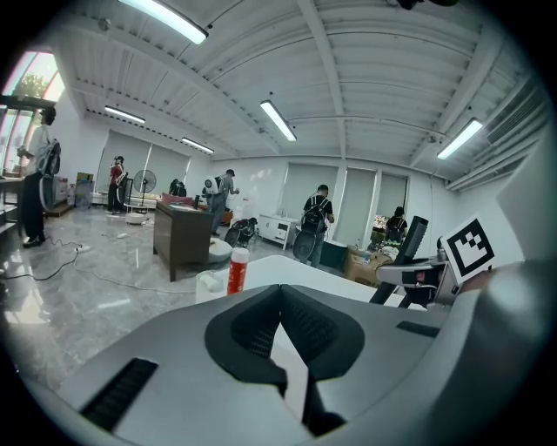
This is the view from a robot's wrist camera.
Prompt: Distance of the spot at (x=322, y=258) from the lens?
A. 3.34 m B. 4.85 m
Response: A

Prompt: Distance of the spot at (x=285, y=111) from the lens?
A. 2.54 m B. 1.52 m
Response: A

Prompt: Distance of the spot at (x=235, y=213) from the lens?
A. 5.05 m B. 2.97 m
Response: A

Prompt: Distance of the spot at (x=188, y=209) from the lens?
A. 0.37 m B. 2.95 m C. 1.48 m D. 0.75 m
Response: C

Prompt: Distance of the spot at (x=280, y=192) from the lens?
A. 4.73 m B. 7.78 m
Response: A

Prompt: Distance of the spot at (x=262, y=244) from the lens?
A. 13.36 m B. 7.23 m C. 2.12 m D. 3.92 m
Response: D

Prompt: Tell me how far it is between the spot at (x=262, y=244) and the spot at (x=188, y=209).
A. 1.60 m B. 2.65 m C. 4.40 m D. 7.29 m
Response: B

